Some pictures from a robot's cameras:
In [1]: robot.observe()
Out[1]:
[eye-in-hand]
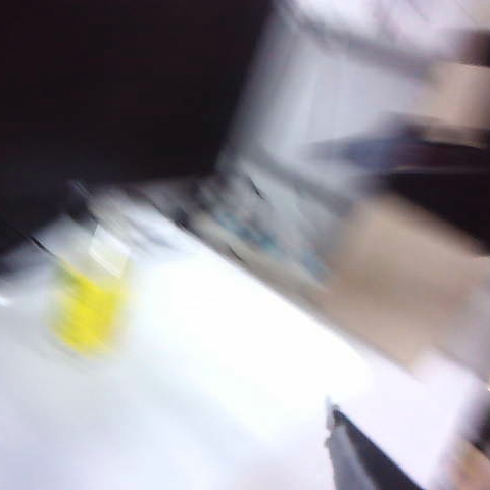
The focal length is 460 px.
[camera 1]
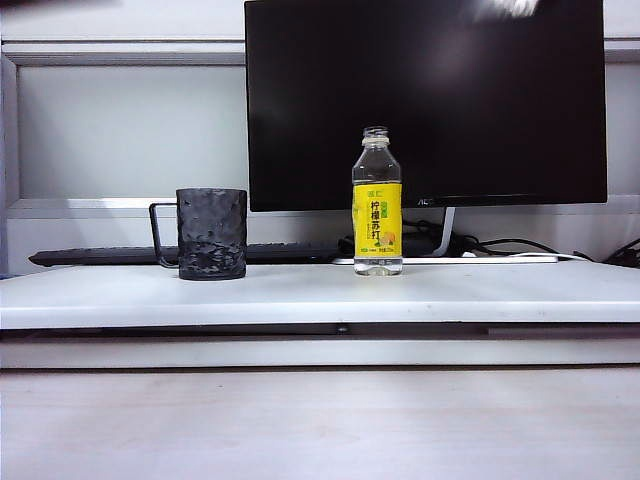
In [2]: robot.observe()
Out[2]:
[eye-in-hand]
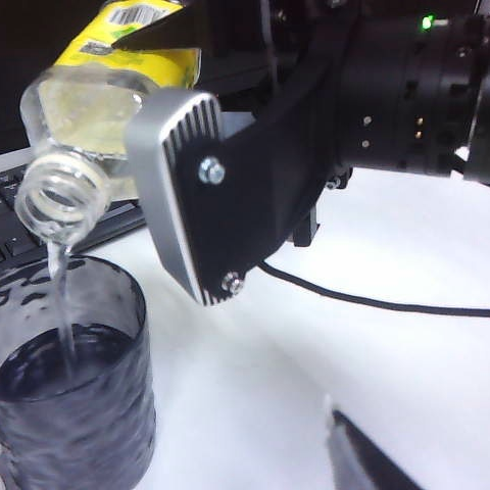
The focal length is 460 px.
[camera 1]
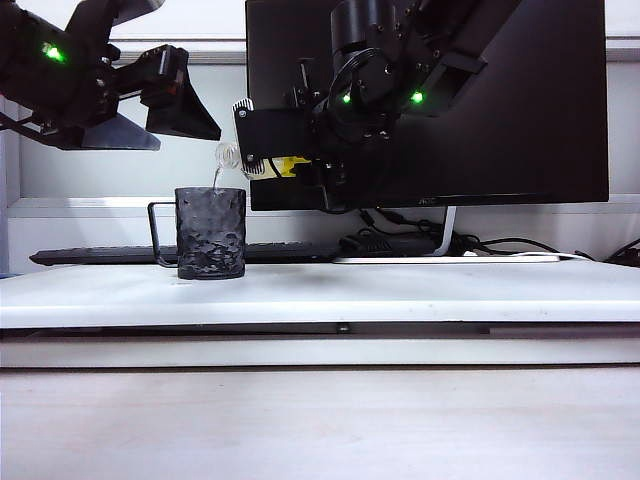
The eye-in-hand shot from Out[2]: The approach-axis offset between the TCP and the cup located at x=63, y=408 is 5 centimetres.
